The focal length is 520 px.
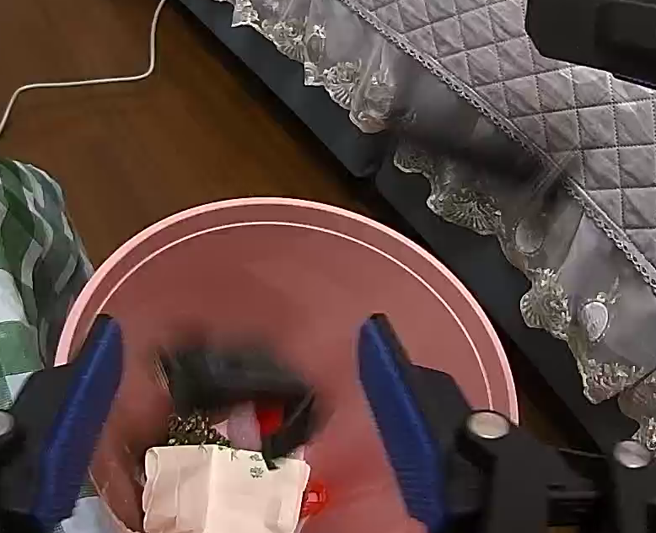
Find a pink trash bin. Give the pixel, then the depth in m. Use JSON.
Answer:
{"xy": [460, 318], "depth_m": 0.321}

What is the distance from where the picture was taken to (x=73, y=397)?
0.266ft

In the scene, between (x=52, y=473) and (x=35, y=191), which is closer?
(x=52, y=473)

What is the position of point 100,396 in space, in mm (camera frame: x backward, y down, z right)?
(-92, 27, -43)

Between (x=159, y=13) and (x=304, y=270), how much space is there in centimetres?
87.0

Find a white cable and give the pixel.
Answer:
[96, 81]

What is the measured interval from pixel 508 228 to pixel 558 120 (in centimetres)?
14.0

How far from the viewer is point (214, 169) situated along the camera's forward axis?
0.717 metres

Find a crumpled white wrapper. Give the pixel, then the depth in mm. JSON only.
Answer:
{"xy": [217, 496], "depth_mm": 377}

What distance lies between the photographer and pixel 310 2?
23.95 inches

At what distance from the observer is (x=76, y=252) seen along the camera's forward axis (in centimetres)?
35.2

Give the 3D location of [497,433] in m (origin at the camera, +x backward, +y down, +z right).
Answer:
(-0.082, 0.029, 0.029)

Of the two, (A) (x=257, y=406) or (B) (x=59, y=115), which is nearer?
(A) (x=257, y=406)

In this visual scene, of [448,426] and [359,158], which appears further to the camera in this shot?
[359,158]

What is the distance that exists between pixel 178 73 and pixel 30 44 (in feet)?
1.004

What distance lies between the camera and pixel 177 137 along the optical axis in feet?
2.423

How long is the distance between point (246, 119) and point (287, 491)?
0.599 metres

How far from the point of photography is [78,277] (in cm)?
35.2

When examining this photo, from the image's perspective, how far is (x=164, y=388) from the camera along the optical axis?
0.391 m

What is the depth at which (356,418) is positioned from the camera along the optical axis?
1.407 ft
